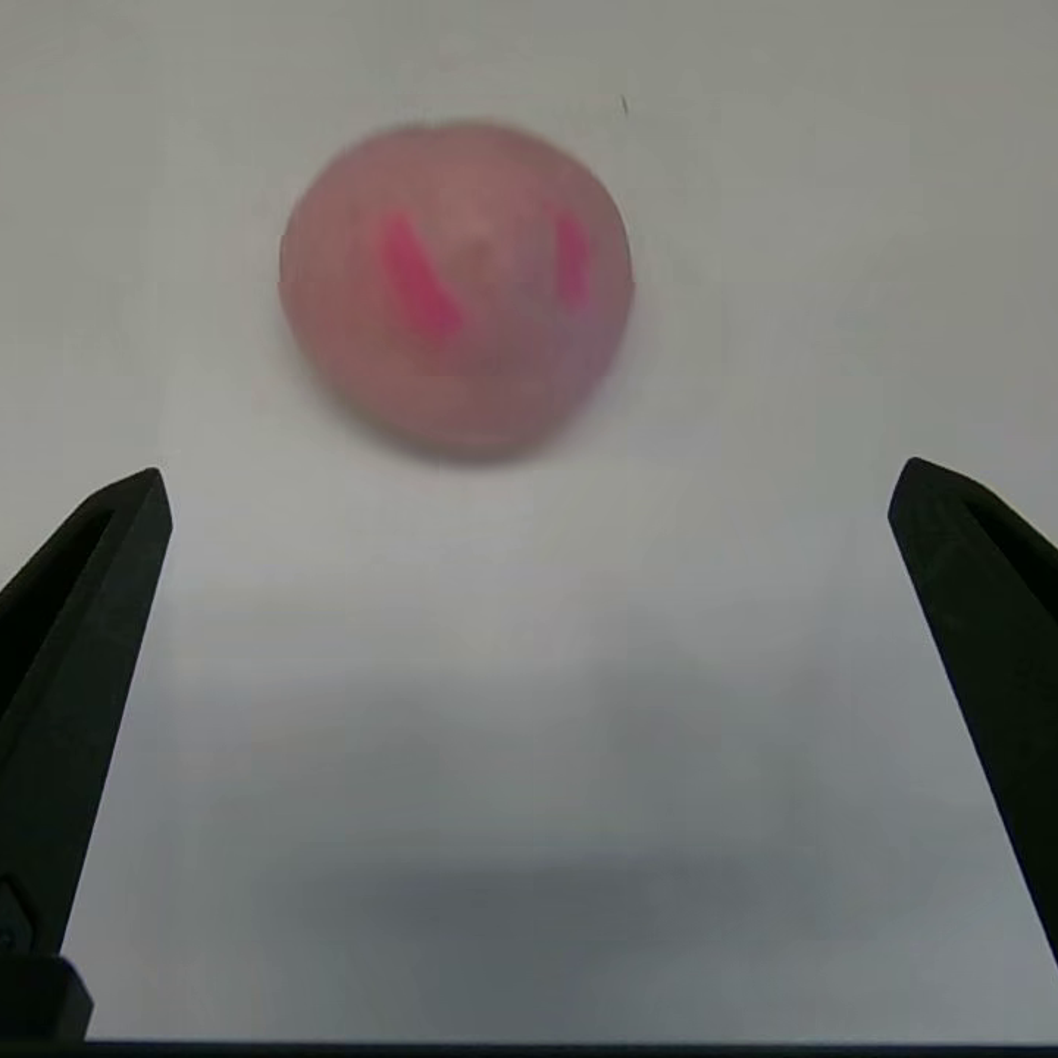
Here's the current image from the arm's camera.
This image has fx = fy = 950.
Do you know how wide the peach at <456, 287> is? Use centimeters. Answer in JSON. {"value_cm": 6.7}
